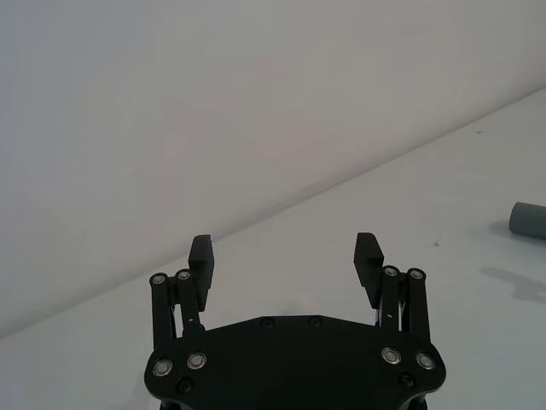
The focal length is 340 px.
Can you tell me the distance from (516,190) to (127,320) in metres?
0.42

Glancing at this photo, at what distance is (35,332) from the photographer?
0.924ft

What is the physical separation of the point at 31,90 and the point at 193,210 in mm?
168

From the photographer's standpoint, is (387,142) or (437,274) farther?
(387,142)

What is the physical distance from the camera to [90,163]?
11.01 inches

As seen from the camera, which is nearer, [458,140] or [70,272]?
[70,272]

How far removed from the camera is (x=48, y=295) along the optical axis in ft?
1.02

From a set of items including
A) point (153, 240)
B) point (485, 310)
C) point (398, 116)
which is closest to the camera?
point (485, 310)

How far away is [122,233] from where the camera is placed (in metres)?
0.32

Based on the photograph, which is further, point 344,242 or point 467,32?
point 467,32

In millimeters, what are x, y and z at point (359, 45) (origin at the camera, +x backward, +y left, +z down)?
(-388, -102, -187)

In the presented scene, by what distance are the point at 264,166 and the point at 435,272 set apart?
0.20 meters

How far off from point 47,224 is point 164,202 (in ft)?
0.33

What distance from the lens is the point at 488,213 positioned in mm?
339

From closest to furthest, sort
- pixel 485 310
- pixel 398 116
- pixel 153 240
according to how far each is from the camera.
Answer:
pixel 485 310 < pixel 153 240 < pixel 398 116

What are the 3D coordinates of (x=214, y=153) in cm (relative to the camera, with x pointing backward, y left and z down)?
(-33.6, 5.8, -5.3)

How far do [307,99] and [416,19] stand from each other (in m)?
0.19

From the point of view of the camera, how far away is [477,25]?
48.7 cm

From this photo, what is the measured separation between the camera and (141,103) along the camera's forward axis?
28.0cm

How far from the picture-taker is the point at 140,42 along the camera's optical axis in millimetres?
262

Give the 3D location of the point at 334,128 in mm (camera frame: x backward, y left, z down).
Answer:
(-416, -78, -96)

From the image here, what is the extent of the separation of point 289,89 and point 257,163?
0.09m

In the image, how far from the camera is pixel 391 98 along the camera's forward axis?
0.45m
